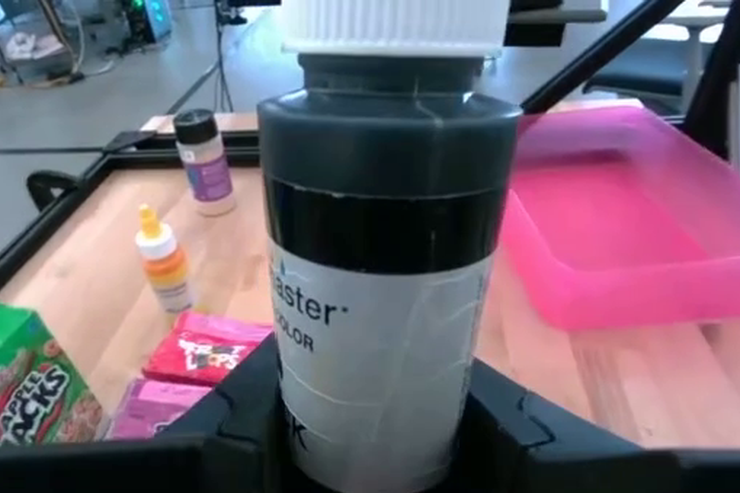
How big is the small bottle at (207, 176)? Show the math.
True span ≈ 11.3 cm
Edge pixels: (191, 111), (217, 214)
Span in pixels = √((217 − 191)² + (214 − 111)²) = 106 px
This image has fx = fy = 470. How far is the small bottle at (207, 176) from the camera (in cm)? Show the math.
Depth = focal length × true span / span in pixels = 470 × 11.3 / 106 = 50.1 cm
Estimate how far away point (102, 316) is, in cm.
43.1
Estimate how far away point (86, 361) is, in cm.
39.1
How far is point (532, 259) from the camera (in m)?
0.368
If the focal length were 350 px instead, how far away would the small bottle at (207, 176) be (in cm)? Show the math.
Depth = focal length × true span / span in pixels = 350 × 11.3 / 106 = 37.3 cm
